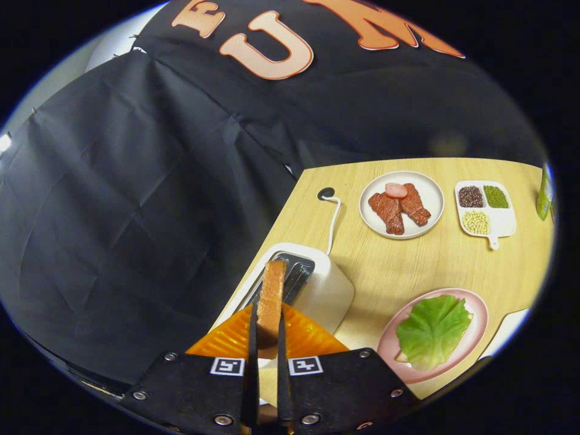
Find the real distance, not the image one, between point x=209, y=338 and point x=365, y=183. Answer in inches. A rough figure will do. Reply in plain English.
Around 22 inches.

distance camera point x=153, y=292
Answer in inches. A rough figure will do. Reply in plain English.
Around 26 inches.

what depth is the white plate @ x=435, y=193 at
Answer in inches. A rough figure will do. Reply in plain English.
It's about 15 inches away.

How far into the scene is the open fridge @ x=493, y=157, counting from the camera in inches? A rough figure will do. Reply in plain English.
I can't see the open fridge here.

